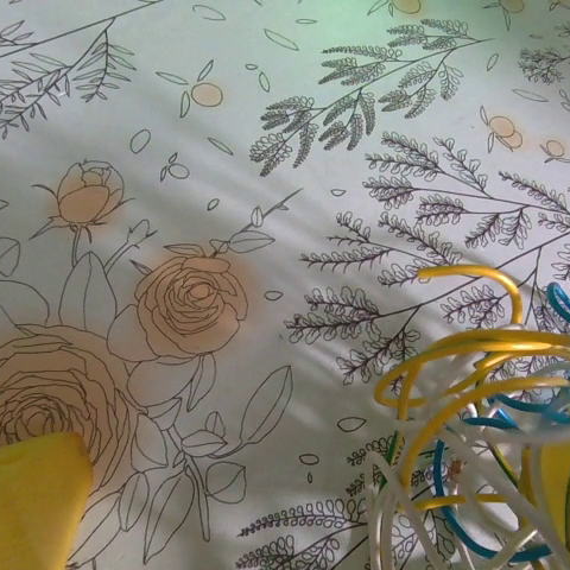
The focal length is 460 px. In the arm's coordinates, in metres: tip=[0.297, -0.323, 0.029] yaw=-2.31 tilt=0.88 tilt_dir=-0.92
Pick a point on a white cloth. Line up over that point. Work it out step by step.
White cloth: pixel (271, 154)
Spot straight below the gripper: (295, 458)
Error right in the image ≈ -0.007 m
Error up in the image ≈ 0.082 m
Image right, in the arm's axes = (cos(yaw), sin(yaw)) = (cos(-2.31), sin(-2.31)) = (-0.674, -0.739)
Image up, in the arm's axes = (-sin(yaw), cos(yaw)) = (0.739, -0.674)
Move = error right × image right + error up × image up = -0.007 × (-0.674, -0.739) + 0.082 × (0.739, -0.674) = (0.065, -0.050) m
Goal = tip + move = (0.297, -0.323) + (0.065, -0.050) = (0.362, -0.373) m
Distance to move = √(0.065² + (-0.050)²) = 0.082 m
Already lined up (within 0.02 m)? 0.082 ≥ 0.02, so no
